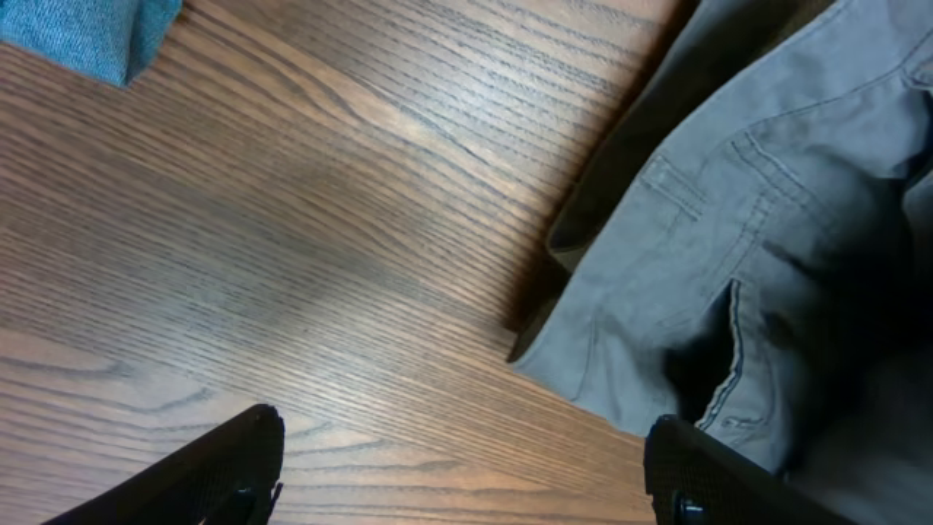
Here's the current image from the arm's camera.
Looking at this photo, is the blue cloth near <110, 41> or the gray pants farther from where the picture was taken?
The gray pants
